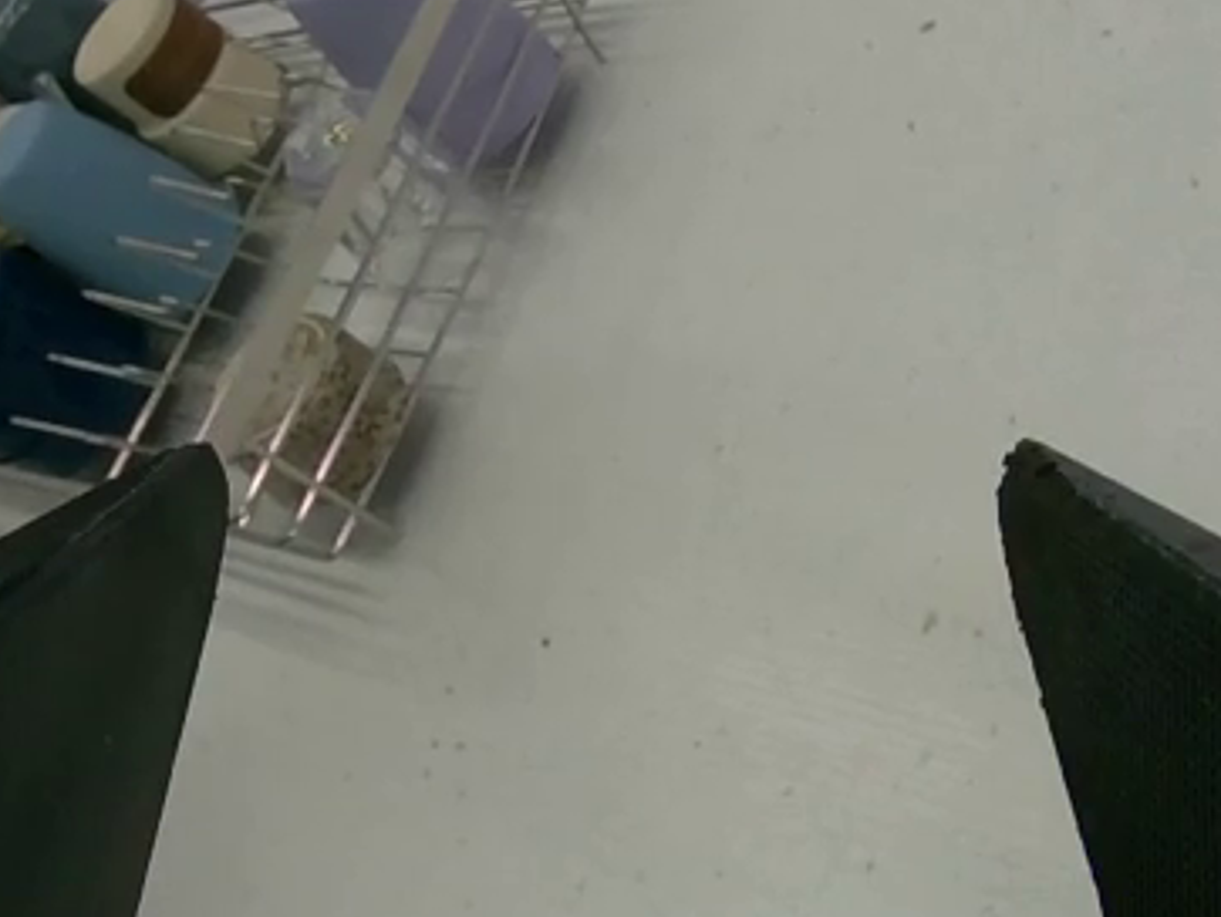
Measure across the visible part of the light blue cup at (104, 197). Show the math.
Physical size ≈ 6.6 cm
Edge pixels: (66, 270), (134, 142)
Size in pixels = √((134 − 66)² + (270 − 142)²) = 145 px
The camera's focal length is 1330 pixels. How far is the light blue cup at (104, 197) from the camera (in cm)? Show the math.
Depth = focal length × physical size / size in pixels = 1330 × 6.6 / 145 = 60.5 cm
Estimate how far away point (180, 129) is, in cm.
66.1
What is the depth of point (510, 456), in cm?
50.7
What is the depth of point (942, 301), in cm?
43.2
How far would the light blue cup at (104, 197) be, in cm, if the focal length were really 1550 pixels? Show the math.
Depth = focal length × physical size / size in pixels = 1550 × 6.6 / 145 = 70.6 cm
